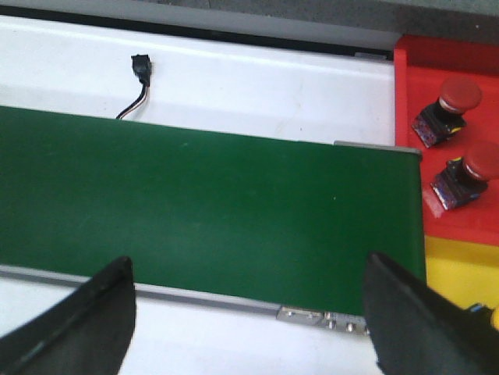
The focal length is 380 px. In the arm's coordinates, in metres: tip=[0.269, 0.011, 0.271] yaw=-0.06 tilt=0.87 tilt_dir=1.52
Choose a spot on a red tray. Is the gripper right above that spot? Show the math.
Red tray: at (425, 60)
Going straight down, the gripper lands at: (262, 355)
Error right in the picture ~ 0.206 m
Error up in the picture ~ 0.314 m
Picture right, in the arm's axes = (cos(yaw), sin(yaw)) = (cos(-0.06), sin(-0.06)) = (0.998, -0.060)
Picture up, in the arm's axes = (-sin(yaw), cos(yaw)) = (0.060, 0.998)
Move = error right * picture right + error up * picture up = 0.206 * (0.998, -0.060) + 0.314 * (0.060, 0.998) = (0.224, 0.301) m
Goal = tip + move = (0.269, 0.011) + (0.224, 0.301) = (0.493, 0.312) m
Length of the move = sqrt(0.224**2 + 0.301**2) = 0.375 m
Lined up (within 0.02 m)? 0.375 >= 0.02, so no
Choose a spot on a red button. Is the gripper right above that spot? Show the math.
Red button: at (460, 91)
Going straight down, the gripper lands at: (262, 355)
Error right in the picture ~ 0.193 m
Error up in the picture ~ 0.213 m
Picture right, in the arm's axes = (cos(yaw), sin(yaw)) = (cos(-0.06), sin(-0.06)) = (0.998, -0.060)
Picture up, in the arm's axes = (-sin(yaw), cos(yaw)) = (0.060, 0.998)
Move = error right * picture right + error up * picture up = 0.193 * (0.998, -0.060) + 0.213 * (0.060, 0.998) = (0.205, 0.201) m
Goal = tip + move = (0.269, 0.011) + (0.205, 0.201) = (0.474, 0.212) m
Length of the move = sqrt(0.205**2 + 0.201**2) = 0.287 m
Lined up (within 0.02 m)? 0.287 >= 0.02, so no
